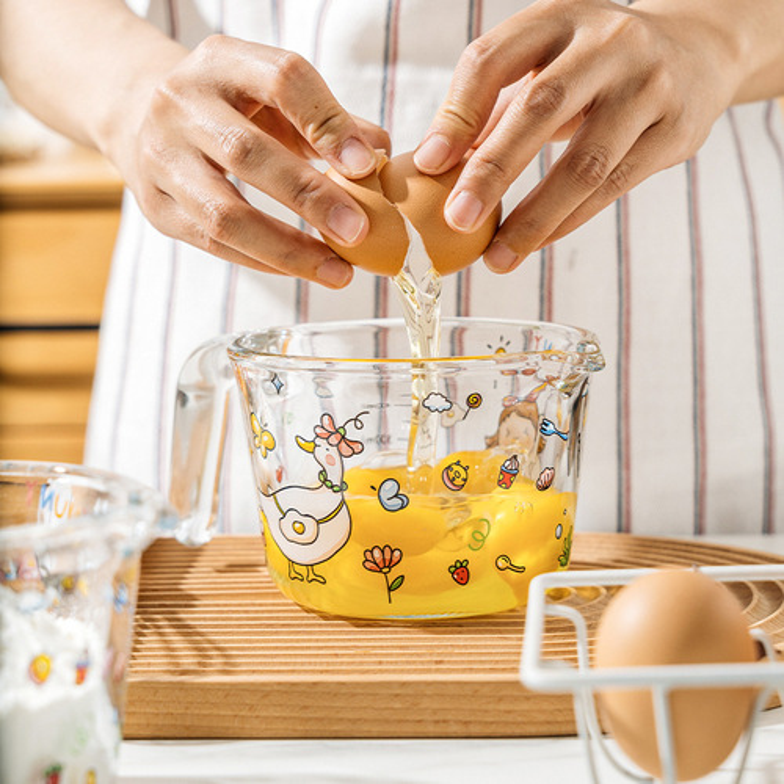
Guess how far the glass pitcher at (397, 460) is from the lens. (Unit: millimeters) around 555 mm
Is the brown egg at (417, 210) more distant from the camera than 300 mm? yep
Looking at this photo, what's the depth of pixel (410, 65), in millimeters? around 741 mm
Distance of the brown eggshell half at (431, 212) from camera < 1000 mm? yep
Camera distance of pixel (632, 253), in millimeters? around 751 mm
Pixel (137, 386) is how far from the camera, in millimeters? around 783 mm
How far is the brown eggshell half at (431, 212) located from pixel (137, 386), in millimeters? around 280 mm
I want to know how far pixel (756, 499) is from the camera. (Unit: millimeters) around 756 mm
